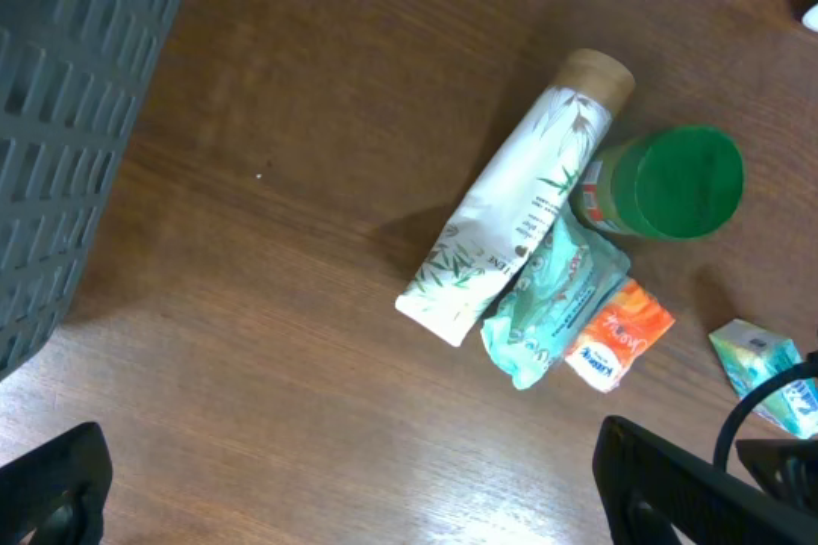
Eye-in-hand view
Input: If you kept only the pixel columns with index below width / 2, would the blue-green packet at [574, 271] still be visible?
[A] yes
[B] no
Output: [B]
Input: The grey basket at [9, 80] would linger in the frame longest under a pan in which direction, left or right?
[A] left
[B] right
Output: [A]
